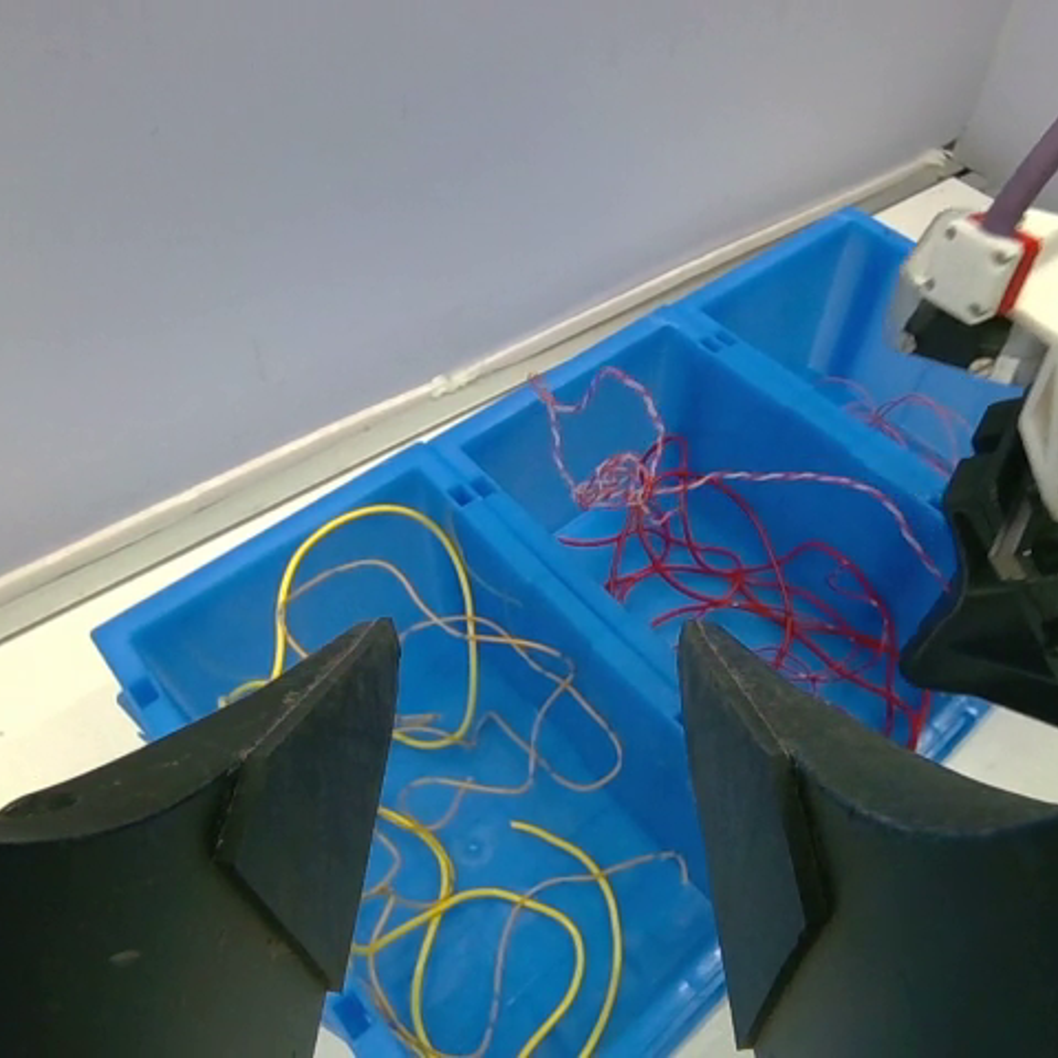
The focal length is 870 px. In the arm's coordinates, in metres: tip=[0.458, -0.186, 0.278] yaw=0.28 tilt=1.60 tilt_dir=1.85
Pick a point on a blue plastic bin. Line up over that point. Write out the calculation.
Blue plastic bin: pixel (195, 640)
Going straight down, the gripper lands at: (545, 995)
Gap right in the image ≈ -0.138 m
Gap up in the image ≈ 0.104 m
Image right, in the arm's axes = (cos(yaw), sin(yaw)) = (cos(0.28), sin(0.28)) = (0.961, 0.276)
Image up, in the arm's axes = (-sin(yaw), cos(yaw)) = (-0.276, 0.961)
Move = gap right × image right + gap up × image up = -0.138 × (0.961, 0.276) + 0.104 × (-0.276, 0.961) = (-0.161, 0.062) m
Goal = tip + move = (0.458, -0.186) + (-0.161, 0.062) = (0.297, -0.124) m
Distance to move = √((-0.161)² + 0.062²) = 0.173 m
Lined up before the move (within 0.02 m)? 0.173 ≥ 0.02, so no
